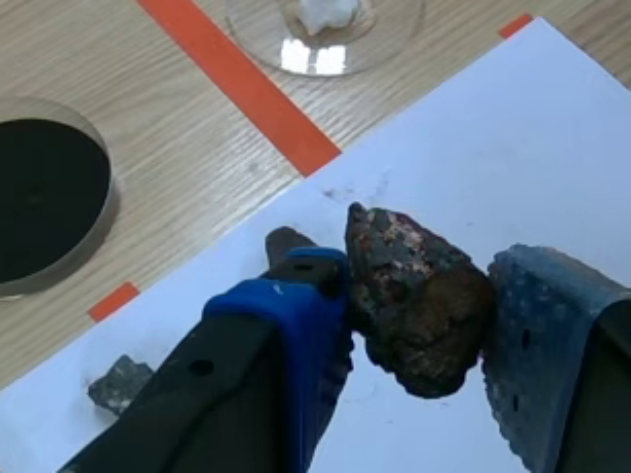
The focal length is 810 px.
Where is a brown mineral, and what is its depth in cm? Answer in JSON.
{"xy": [414, 311], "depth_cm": 12.9}
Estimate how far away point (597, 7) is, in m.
0.374
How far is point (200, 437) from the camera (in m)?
0.089
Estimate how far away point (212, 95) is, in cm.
35.1
